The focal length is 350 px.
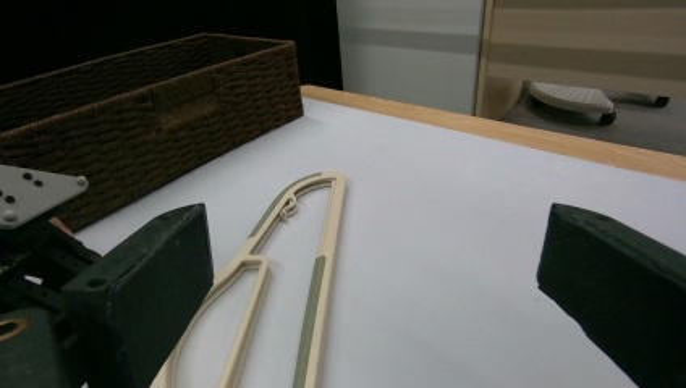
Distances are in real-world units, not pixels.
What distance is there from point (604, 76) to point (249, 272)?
55.36 inches

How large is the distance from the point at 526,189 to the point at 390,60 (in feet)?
4.501

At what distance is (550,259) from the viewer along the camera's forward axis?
91 millimetres

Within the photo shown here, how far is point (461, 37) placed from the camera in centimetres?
138.0

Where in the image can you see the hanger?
(298, 243)

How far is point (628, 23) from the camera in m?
1.093

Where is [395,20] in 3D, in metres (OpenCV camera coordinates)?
(0.226, -0.738, 1.489)

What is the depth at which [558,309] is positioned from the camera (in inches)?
9.85

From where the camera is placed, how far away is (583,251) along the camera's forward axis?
8.1 centimetres

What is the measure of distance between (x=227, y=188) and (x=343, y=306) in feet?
0.769

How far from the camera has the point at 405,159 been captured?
0.441 meters

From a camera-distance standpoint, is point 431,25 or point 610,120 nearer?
point 431,25

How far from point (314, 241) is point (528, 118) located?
5.730ft

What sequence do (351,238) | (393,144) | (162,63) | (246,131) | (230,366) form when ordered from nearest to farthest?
(230,366) < (351,238) < (393,144) < (246,131) < (162,63)

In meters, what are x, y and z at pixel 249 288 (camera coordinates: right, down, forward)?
(-0.079, 0.082, 0.302)

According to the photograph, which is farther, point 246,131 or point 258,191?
point 246,131

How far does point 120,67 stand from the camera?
0.591 m

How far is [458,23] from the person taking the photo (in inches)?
53.45
